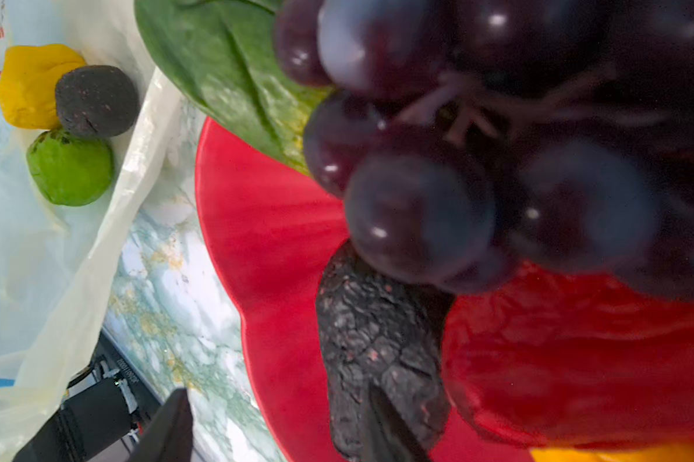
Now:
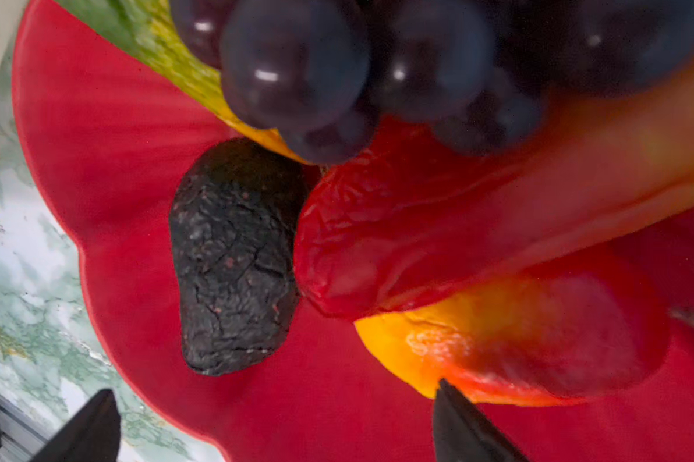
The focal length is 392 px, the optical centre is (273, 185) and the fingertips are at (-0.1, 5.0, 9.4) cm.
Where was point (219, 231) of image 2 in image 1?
[362, 323]
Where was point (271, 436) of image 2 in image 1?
out of view
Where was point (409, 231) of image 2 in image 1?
[582, 367]
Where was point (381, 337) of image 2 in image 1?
out of view
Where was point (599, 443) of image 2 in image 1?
out of view
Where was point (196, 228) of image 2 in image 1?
[340, 317]
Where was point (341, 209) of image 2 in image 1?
[493, 323]
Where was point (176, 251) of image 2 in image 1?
[322, 335]
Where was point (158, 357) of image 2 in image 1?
[307, 429]
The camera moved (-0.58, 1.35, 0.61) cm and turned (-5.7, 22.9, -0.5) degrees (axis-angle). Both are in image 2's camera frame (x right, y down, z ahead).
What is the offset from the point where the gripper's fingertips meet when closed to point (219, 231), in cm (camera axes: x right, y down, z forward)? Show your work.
In image 1: (362, 323)
Lens distortion: small, but non-square pixels can throw off triangulation
Depth ≈ 11.5 cm
Right of the camera = (x - centre x) · depth / focal length = (219 - 273) · 11.5 / 392 = -1.6 cm
Down from the camera = (y - centre y) · depth / focal length = (231 - 185) · 11.5 / 392 = 1.3 cm
From the fingertips = (right, down, depth) - fingertips = (-1.6, 1.3, 11.5) - (-0.1, 5.0, 9.4) = (-1.5, -3.7, 2.1) cm
Would the fingertips close on that exact spot? no
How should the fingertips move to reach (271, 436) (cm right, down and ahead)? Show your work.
In image 1: out of view, so can't triangulate
Depth ≈ 14.9 cm
Right of the camera ≈ -0.1 cm
Down from the camera ≈ 9.0 cm
From the fingertips = (right, down, depth) - fingertips = (-0.1, 9.0, 14.9) - (-0.1, 5.0, 9.4) = (0.0, 4.0, 5.5) cm
Would the fingertips close on that exact spot? no
